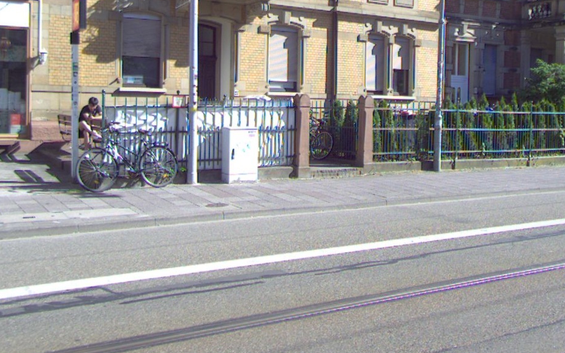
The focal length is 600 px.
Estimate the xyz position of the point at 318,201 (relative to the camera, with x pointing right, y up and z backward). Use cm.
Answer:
(56, -37, -951)

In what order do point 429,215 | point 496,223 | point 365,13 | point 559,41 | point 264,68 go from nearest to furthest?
point 496,223
point 429,215
point 264,68
point 365,13
point 559,41

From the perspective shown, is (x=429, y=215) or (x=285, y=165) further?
(x=285, y=165)

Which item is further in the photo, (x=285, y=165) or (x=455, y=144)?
(x=455, y=144)

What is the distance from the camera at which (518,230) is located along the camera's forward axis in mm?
7485

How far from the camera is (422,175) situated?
40.8 ft

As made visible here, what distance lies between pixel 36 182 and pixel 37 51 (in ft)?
19.7

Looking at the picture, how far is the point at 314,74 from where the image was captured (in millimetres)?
19456

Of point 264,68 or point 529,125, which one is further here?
point 264,68

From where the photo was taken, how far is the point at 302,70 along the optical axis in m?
19.2

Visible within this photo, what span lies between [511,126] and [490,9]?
29.2ft

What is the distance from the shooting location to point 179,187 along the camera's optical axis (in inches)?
389

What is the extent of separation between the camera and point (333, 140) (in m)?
14.2

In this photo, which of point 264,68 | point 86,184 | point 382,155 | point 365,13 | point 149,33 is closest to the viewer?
point 86,184

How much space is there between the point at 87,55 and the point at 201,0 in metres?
3.66

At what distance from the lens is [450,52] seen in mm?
24032

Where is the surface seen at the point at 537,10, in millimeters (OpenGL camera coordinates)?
(10064, 6284, -23438)

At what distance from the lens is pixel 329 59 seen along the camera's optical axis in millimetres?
19639

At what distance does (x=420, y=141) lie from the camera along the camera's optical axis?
49.1 feet

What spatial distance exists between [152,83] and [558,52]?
1564 cm

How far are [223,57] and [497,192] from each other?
33.1 feet

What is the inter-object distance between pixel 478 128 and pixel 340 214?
8.59 meters

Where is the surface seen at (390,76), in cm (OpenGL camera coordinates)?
(432, 382, -2388)
